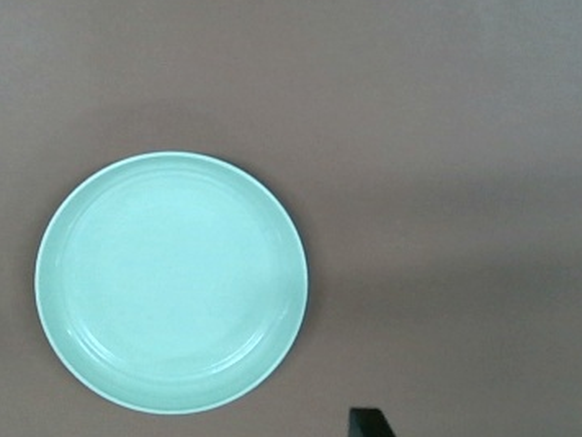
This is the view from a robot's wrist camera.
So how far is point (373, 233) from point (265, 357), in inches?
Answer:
4.9 inches
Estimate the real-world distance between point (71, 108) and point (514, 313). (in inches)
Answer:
14.7 inches
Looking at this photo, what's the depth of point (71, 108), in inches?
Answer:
17.5 inches
